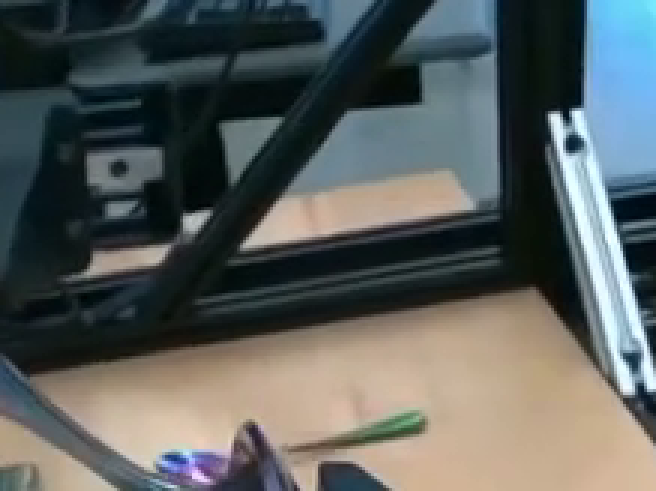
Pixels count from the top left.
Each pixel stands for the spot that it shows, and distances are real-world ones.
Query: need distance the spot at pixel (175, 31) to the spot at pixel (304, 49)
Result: Best guess: 110mm.
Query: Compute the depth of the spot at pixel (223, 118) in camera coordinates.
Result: The depth is 821mm.
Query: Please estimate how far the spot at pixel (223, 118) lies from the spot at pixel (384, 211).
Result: Around 202mm, point to point.
